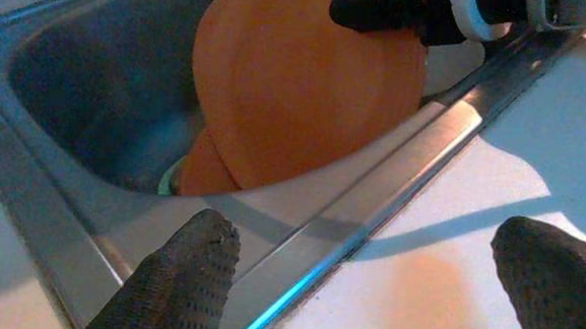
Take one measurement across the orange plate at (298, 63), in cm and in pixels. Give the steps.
Actual span ≈ 14.9 cm
Opposite edges: (196, 86), (416, 38)
Span in the image = sqrt((416 - 196)^2 + (86 - 38)^2) = 225 px
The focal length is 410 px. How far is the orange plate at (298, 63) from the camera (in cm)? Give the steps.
Distance = focal length * actual span / span in the image = 410 * 14.9 / 225 = 27.2 cm
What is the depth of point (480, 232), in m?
0.154
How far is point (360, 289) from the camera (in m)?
0.143
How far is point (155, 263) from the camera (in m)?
0.074
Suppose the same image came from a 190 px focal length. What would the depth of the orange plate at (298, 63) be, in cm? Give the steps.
Distance = focal length * actual span / span in the image = 190 * 14.9 / 225 = 12.6 cm
